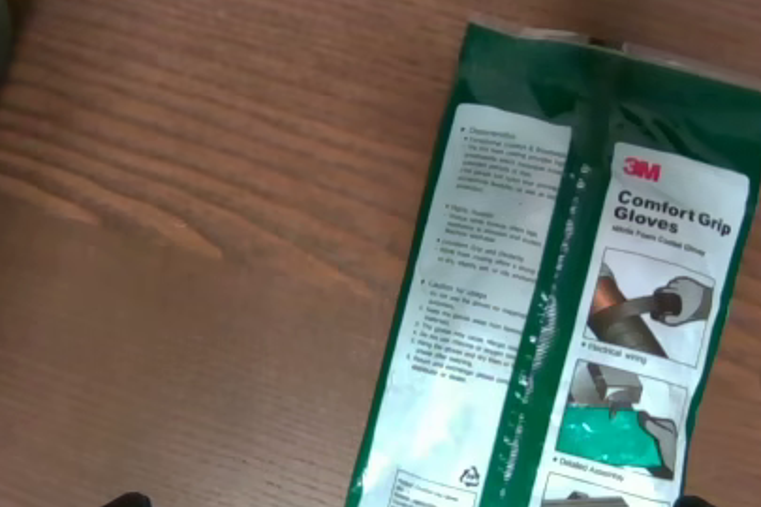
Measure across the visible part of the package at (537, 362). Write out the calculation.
True size ~ 13.0 cm
Opposite edges: (393, 329), (700, 401)
Size in pixels = sqrt((700 - 393)**2 + (401 - 329)**2) = 315 px
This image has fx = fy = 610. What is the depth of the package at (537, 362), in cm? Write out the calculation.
Distance = focal length * true size / size in pixels = 610 * 13.0 / 315 = 25.2 cm
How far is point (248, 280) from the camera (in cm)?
27.2
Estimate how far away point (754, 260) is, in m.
0.263
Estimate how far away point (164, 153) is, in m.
0.278
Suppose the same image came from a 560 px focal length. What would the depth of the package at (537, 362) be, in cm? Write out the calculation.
Distance = focal length * true size / size in pixels = 560 * 13.0 / 315 = 23.1 cm
